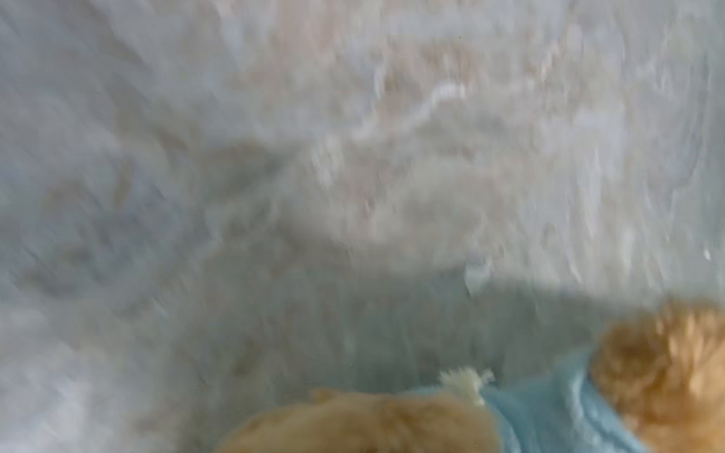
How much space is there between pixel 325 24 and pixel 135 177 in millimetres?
123

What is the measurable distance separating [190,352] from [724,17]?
0.544 m

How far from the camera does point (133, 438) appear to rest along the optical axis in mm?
156

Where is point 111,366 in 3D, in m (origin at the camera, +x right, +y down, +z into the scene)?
(-0.103, 0.054, 0.157)

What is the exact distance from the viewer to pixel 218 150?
7.34 inches

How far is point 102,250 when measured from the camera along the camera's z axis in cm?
16.2

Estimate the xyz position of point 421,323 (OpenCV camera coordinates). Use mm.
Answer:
(33, 51, 220)

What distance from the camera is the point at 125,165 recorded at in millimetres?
169

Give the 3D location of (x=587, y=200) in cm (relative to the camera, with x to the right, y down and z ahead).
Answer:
(16.0, -1.6, 29.0)

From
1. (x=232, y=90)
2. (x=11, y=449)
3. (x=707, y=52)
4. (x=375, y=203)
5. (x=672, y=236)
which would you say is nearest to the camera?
(x=11, y=449)

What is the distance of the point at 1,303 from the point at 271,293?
0.339ft

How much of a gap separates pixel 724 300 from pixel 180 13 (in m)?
0.455

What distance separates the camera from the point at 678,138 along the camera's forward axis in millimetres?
348

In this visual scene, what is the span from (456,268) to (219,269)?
0.133 meters

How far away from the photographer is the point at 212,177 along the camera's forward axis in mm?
184

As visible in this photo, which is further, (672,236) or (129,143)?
(672,236)

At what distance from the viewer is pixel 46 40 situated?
164mm

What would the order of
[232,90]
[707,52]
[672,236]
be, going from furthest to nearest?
1. [707,52]
2. [672,236]
3. [232,90]

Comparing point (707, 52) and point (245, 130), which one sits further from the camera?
point (707, 52)

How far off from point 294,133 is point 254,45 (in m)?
0.045

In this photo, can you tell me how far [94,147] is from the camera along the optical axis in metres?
0.166

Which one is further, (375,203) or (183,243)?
(375,203)

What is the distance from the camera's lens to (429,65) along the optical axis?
9.66 inches
